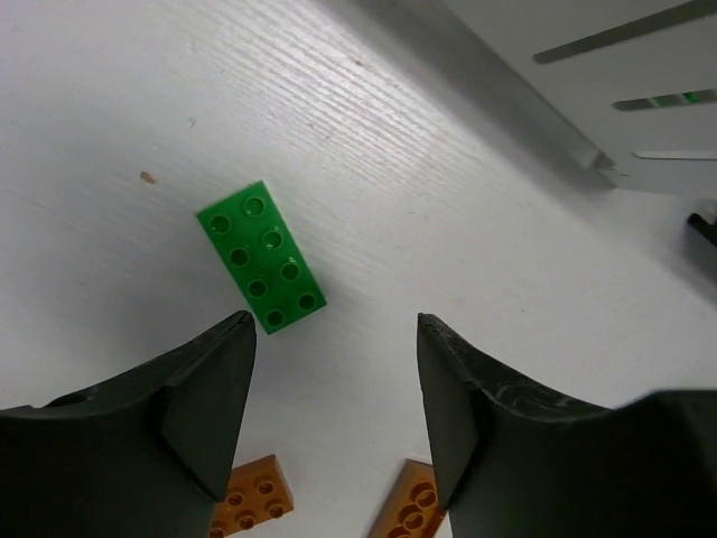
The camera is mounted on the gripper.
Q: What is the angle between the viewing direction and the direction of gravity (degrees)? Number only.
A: 20
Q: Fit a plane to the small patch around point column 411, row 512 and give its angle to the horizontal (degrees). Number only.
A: 3
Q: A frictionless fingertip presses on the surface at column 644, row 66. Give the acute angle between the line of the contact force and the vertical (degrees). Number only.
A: 90
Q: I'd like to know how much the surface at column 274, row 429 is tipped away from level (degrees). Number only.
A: 0
